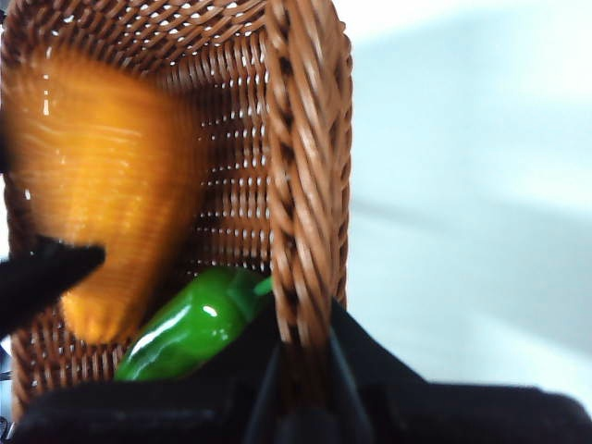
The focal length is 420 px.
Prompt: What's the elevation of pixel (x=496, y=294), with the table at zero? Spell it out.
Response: zero centimetres

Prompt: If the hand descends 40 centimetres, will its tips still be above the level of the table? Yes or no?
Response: no

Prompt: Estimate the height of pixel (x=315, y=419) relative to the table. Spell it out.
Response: nineteen centimetres

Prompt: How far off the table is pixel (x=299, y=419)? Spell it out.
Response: nineteen centimetres

